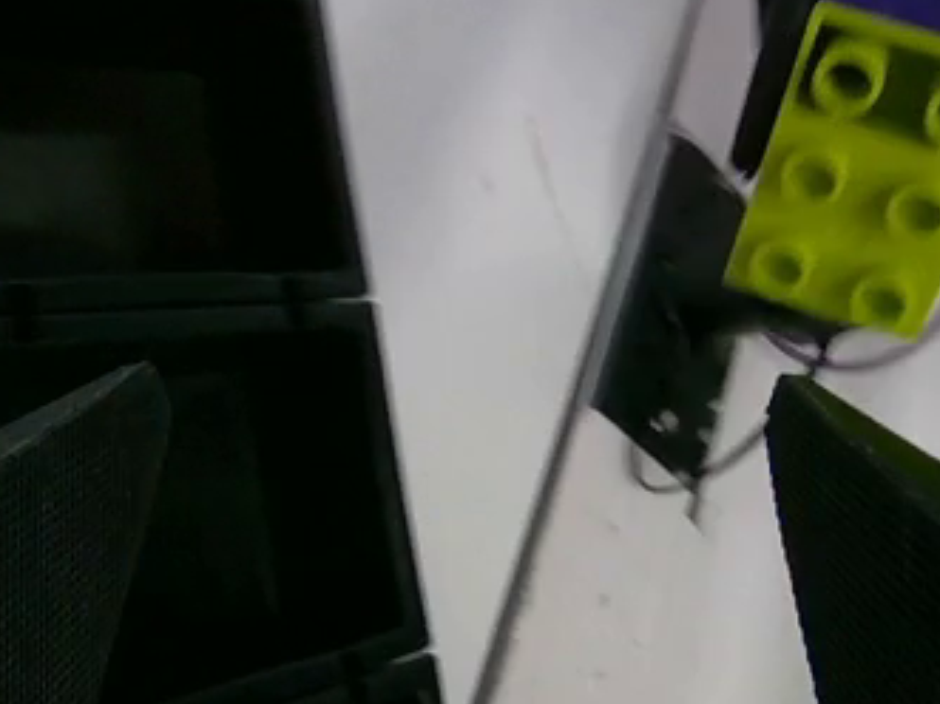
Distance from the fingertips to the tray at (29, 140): 30.2cm.
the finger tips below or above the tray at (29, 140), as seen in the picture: Below.
